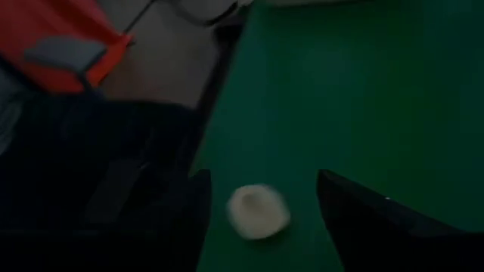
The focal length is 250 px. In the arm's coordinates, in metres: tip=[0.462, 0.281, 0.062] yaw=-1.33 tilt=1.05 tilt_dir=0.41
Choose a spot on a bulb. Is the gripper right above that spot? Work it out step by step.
Bulb: pixel (258, 211)
Where the gripper would land: (284, 217)
Gap right in the picture ≈ -0.014 m
Gap up in the picture ≈ 0.002 m
Picture right, in the arm's axes = (cos(yaw), sin(yaw)) = (cos(-1.33), sin(-1.33)) = (0.238, -0.971)
Picture up, in the arm's axes = (-sin(yaw), cos(yaw)) = (0.971, 0.238)
Move = gap right × picture right + gap up × picture up = -0.014 × (0.238, -0.971) + 0.002 × (0.971, 0.238) = (-0.001, 0.014) m
Goal = tip + move = (0.462, 0.281) + (-0.001, 0.014) = (0.461, 0.295) m
Distance to move = √((-0.001)² + 0.014²) = 0.014 m
Lined up (within 0.02 m)? 0.014 < 0.02, so yes
